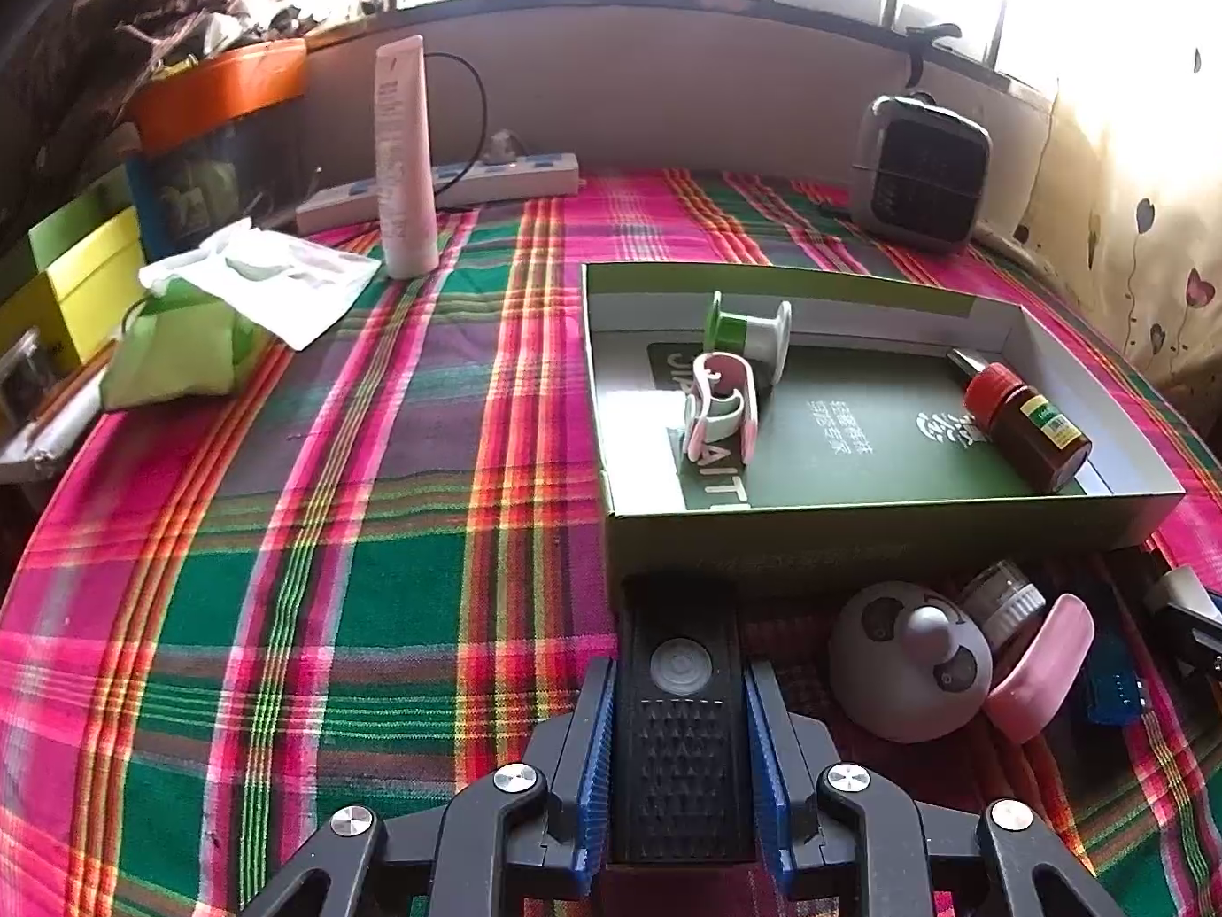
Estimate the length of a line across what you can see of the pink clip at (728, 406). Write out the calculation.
Physical size ≈ 2.4 cm
Edge pixels: (686, 406), (756, 407)
Apparent size = √((756 - 686)² + (407 - 406)²) = 70 px
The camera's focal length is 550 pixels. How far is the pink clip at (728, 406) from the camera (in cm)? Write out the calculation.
Depth = focal length · physical size / apparent size = 550 · 2.4 / 70 = 18.9 cm
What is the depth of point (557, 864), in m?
0.063
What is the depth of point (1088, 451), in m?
0.175
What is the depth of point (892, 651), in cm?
12.3
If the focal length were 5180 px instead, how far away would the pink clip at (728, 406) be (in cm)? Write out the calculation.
Depth = focal length · physical size / apparent size = 5180 · 2.4 / 70 = 177.6 cm
